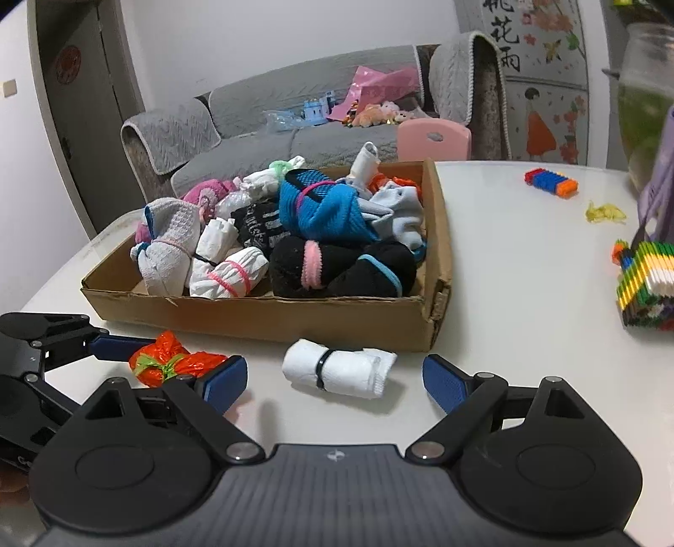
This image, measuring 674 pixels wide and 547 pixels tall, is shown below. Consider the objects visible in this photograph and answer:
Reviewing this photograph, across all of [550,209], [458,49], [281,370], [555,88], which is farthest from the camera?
[555,88]

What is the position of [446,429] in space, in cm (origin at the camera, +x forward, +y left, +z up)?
(6.4, -2.6, -3.3)

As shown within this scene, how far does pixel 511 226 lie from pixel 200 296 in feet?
0.90

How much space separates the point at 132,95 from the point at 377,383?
7.603ft

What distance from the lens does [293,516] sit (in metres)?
0.04

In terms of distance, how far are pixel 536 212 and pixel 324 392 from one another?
11.09 inches

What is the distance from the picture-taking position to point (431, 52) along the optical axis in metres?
1.16

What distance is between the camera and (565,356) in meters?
0.14

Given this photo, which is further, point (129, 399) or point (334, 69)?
point (334, 69)

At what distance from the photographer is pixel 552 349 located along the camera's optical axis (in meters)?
0.15

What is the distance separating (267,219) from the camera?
247 mm

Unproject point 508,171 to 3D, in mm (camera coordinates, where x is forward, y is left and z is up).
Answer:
(374, -246, 164)

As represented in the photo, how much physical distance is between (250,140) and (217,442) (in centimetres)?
154.0

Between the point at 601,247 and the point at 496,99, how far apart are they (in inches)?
35.68

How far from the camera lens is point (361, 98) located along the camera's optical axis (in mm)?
1097

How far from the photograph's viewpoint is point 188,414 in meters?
0.07

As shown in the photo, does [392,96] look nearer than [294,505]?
No

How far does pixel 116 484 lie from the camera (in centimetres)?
3.7

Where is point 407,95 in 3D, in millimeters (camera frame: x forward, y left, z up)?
(1190, -326, 862)

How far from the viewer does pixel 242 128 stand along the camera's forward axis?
152.6cm

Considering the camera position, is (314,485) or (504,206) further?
(504,206)

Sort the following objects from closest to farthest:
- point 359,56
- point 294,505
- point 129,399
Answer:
1. point 294,505
2. point 129,399
3. point 359,56

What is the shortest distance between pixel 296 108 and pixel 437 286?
1579mm
